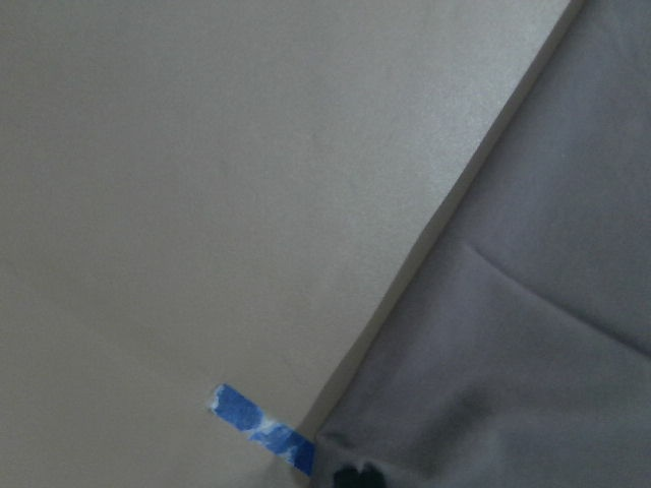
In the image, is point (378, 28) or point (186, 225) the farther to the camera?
point (378, 28)

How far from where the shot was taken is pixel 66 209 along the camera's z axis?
15.0cm

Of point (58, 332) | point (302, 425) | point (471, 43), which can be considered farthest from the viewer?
point (471, 43)

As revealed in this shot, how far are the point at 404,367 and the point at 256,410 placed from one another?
56mm

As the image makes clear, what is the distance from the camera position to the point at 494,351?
7.45 inches

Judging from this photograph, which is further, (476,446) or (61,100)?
(476,446)

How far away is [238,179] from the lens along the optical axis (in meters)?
0.166

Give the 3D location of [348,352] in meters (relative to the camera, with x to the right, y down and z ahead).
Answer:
(0.008, 0.039, 0.176)

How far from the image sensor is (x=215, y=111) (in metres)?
0.164

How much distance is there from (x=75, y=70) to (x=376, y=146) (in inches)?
4.17

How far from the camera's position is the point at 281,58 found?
6.73 inches

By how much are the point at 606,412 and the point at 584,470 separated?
0.026 meters

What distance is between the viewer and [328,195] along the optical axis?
6.90 inches

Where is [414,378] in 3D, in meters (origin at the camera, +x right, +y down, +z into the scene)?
(0.033, 0.050, 0.178)

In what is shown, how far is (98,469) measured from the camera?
15.2cm

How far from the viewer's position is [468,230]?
0.190m

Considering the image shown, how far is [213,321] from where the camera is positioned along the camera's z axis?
6.41 inches

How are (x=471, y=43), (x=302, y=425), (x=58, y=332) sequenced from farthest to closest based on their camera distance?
(x=471, y=43), (x=302, y=425), (x=58, y=332)

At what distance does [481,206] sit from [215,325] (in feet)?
0.374

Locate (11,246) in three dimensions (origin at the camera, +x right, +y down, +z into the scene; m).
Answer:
(-0.097, 0.000, 0.146)

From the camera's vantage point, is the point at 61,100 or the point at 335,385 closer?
the point at 61,100

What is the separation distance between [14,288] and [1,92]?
2.40 inches

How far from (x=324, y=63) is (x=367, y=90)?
19 millimetres
